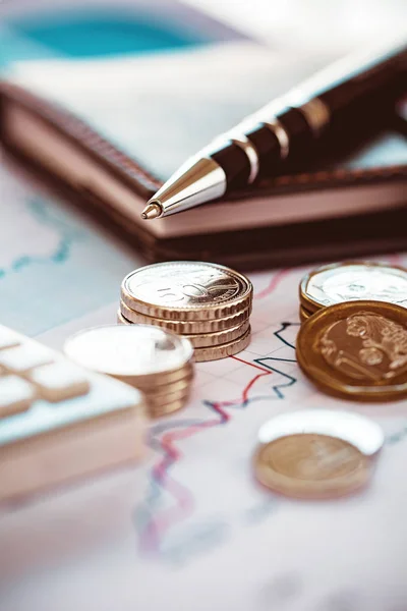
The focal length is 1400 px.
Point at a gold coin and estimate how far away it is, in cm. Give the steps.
Pixel: (185, 324)
Endpoints: (118, 318), (246, 320)
Size in the image = √((246 - 118)² + (320 - 318)²) = 128 px
Real size ≈ 2.4 cm
Depth = focal length · real size / size in the image = 1400 · 2.4 / 128 = 26.2 cm
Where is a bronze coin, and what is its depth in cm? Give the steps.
Pixel: (311, 466)
Endpoints: (253, 462), (371, 469)
Size in the image = √((371 - 253)² + (469 - 462)²) = 118 px
Real size ≈ 1.9 cm
Depth = focal length · real size / size in the image = 1400 · 1.9 / 118 = 22.5 cm
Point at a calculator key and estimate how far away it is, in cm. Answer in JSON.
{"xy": [59, 381], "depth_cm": 21.9}
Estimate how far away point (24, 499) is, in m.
0.213
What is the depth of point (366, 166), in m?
0.321
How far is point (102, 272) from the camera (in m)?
0.312
